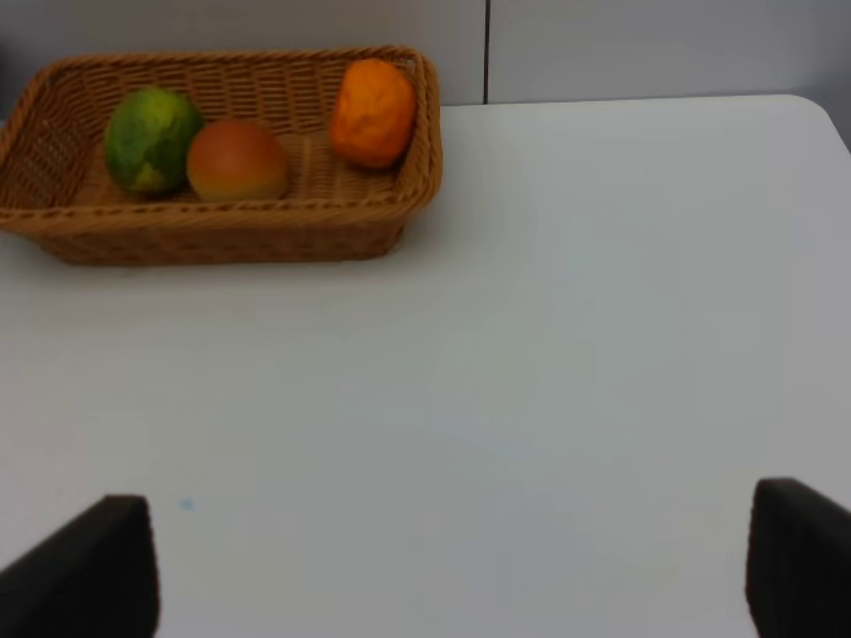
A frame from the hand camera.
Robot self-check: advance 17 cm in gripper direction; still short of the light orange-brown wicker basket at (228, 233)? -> yes
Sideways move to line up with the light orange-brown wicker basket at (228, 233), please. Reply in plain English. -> Lining my fingers up with the light orange-brown wicker basket at (228, 233) takes a sideways move of 12.7 cm left.
